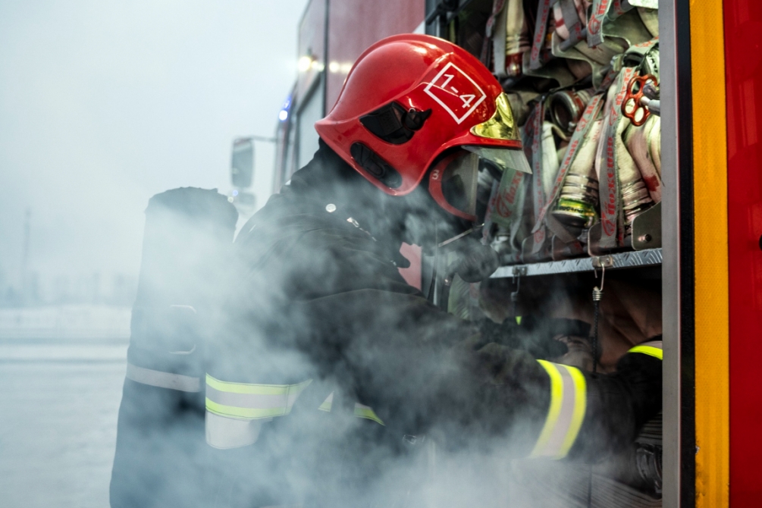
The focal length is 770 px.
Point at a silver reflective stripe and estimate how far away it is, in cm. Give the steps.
Position in the image: (163, 379)
Endpoints: (127, 371), (201, 387)
Span in the image = √((201 − 127)² + (387 − 371)²) = 76 px
Real span ≈ 11.1 cm
Depth = focal length × real span ÷ span in the image = 770 × 11.1 ÷ 76 = 112.5 cm
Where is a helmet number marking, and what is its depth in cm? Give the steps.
Position in the image: (456, 92)
Endpoints: (436, 75), (474, 109)
Span in the image = √((474 − 436)² + (109 − 75)²) = 51 px
Real span ≈ 8.7 cm
Depth = focal length × real span ÷ span in the image = 770 × 8.7 ÷ 51 = 131.4 cm
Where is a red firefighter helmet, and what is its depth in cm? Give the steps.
Position in the image: (422, 119)
Endpoints: (341, 92), (524, 154)
Span in the image = √((524 − 341)² + (154 − 92)²) = 193 px
Real span ≈ 33.0 cm
Depth = focal length × real span ÷ span in the image = 770 × 33.0 ÷ 193 = 131.7 cm
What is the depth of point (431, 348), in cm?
97.9
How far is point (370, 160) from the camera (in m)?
1.298
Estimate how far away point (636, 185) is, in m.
1.324
